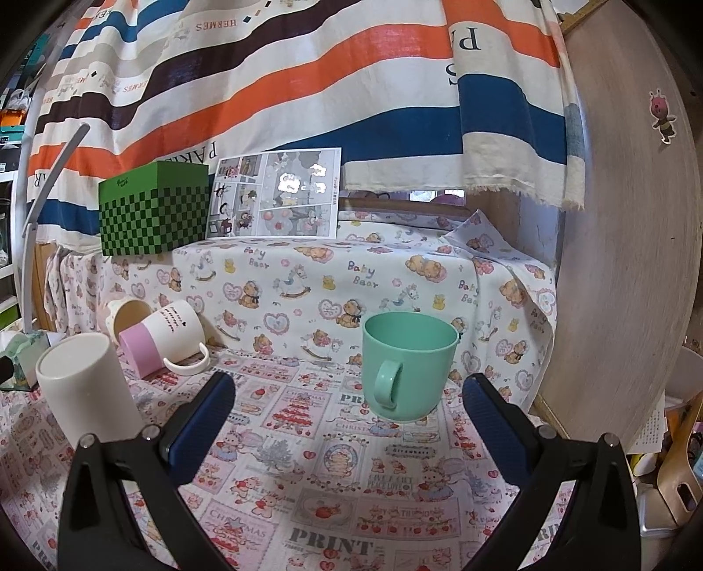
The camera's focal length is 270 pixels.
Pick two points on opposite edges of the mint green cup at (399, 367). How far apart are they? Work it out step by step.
True span ≈ 8.1 cm
Edges: (361, 367), (451, 367)
Span in the image = 451 - 361 = 90 px
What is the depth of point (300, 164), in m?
0.398
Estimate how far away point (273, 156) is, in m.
0.399
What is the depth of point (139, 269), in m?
0.337
